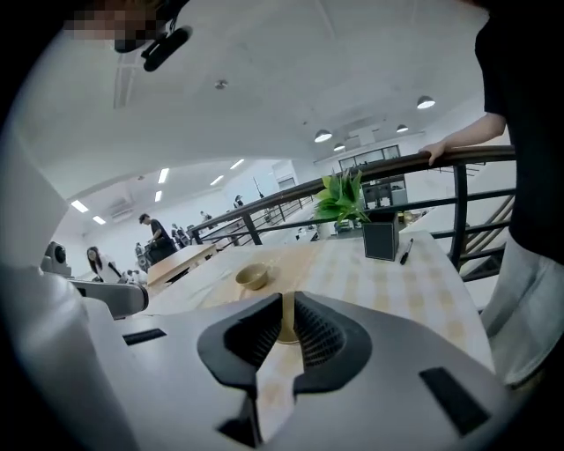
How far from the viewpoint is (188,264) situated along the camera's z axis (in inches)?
45.37

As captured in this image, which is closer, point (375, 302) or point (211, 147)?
point (375, 302)

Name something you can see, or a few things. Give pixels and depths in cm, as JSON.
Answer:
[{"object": "pen", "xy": [404, 257], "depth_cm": 28.5}]

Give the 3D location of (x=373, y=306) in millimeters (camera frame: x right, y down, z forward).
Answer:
(180, 165, 216)

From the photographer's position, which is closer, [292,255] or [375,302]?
[375,302]

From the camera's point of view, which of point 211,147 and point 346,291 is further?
point 211,147

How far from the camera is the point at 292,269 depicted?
458 mm

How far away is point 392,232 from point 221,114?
3.45 metres

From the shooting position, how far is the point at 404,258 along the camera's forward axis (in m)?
0.28

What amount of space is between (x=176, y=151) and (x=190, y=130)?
0.50 m

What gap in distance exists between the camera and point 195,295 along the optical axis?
18.36 inches

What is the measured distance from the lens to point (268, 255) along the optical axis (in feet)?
2.05

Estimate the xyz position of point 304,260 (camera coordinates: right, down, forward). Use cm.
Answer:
(7.4, 12.9, 48.6)

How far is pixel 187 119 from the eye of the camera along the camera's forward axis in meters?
1.72

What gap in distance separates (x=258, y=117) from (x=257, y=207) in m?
3.29

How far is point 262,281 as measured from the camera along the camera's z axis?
15.63 inches

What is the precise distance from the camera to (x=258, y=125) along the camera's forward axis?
2979 mm

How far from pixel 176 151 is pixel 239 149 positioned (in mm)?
1441
